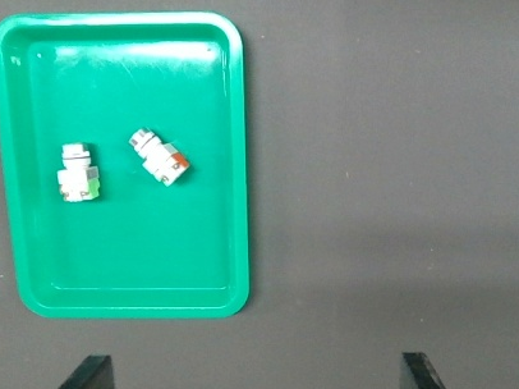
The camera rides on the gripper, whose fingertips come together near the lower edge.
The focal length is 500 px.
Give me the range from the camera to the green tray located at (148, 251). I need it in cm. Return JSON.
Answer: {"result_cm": 57.9}
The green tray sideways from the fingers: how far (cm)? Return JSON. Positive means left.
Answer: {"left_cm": 15.6}
